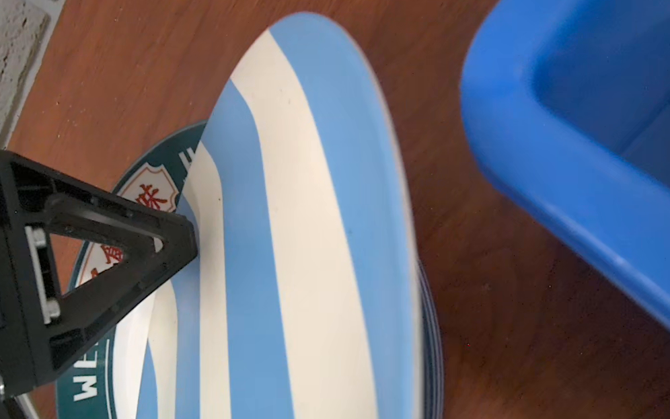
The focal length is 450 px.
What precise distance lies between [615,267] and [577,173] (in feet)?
0.046

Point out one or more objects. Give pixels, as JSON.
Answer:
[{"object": "blue-white striped plate", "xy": [303, 301]}]

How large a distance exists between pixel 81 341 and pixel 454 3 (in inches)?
7.21

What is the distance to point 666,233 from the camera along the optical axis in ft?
0.217

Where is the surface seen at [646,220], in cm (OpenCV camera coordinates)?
(4.3, 0.2, 6.7)

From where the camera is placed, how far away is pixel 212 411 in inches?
5.01

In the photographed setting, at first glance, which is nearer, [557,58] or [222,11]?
[557,58]

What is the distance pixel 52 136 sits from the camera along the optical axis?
0.326 metres

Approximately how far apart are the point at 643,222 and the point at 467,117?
0.030 metres

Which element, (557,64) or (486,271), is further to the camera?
(486,271)

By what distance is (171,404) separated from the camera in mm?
157

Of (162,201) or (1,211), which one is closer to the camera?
(1,211)

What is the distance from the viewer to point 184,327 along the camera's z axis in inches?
6.44

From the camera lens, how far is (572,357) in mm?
150

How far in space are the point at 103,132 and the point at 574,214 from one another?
29.8 centimetres

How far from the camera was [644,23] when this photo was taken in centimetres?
9.9

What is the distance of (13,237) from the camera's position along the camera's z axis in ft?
0.381

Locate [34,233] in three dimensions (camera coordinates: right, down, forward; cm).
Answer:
(-8.8, 0.7, 12.5)
